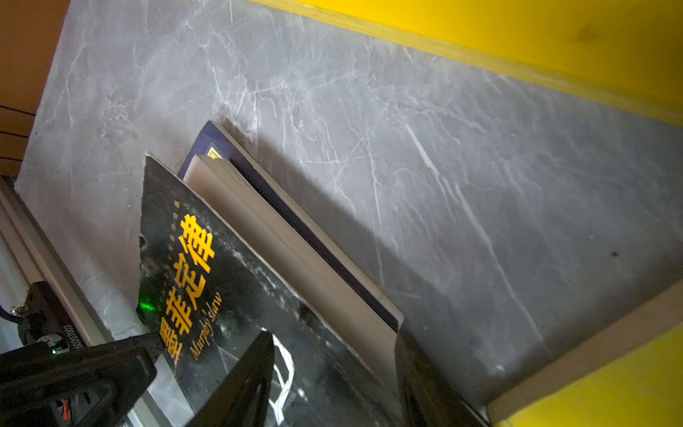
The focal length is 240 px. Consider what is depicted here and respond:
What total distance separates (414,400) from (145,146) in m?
0.276

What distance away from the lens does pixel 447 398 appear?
2.41 inches

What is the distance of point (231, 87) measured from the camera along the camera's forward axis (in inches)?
7.41

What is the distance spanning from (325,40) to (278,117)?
0.057 m

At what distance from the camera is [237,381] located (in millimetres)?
69

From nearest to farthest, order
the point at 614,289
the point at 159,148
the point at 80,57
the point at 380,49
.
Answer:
the point at 614,289
the point at 380,49
the point at 159,148
the point at 80,57

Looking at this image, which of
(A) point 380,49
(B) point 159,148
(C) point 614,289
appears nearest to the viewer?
(C) point 614,289

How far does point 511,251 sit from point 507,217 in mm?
15

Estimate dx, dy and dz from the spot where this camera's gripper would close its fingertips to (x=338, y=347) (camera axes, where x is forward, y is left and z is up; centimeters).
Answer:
(0.2, -0.3, -0.2)

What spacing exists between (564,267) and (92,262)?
1.268 ft

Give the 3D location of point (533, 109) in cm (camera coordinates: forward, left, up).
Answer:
(11.6, -9.7, 4.4)

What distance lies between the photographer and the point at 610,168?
105 mm

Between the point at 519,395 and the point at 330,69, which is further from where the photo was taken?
the point at 330,69

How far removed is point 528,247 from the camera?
11.4cm

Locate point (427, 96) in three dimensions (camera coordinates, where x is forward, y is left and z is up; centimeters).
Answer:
(13.4, -5.3, 5.8)

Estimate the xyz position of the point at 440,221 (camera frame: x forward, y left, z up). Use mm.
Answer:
(129, -58, -7)

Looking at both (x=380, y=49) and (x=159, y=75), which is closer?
(x=380, y=49)

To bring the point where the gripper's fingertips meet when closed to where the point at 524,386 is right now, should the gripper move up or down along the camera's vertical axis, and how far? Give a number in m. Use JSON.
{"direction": "down", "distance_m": 0.027}

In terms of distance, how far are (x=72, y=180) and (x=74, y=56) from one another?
0.139m

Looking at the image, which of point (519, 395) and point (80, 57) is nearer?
point (519, 395)

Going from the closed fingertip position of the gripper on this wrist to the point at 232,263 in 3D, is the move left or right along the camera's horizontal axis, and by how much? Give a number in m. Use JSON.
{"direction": "left", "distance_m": 0.049}

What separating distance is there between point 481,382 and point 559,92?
13.6 centimetres

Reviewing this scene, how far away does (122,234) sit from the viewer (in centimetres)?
23.4

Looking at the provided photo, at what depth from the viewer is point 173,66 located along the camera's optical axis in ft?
0.706

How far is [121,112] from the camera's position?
24.2 cm

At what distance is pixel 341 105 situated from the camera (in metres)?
0.153

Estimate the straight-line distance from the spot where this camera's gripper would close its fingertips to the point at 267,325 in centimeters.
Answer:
3.6
